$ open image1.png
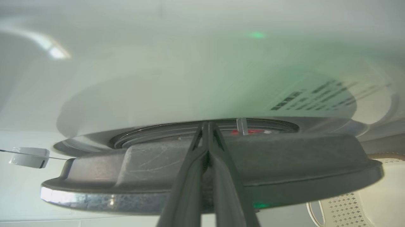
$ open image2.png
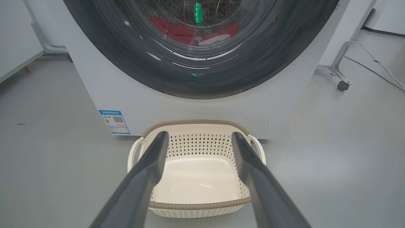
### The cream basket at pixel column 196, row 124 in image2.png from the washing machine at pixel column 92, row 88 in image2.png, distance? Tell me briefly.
Approximately 294 millimetres.

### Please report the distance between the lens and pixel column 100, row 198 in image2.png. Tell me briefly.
Roughly 411 millimetres.

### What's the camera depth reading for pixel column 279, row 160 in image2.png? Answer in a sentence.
It's roughly 528 millimetres from the lens.

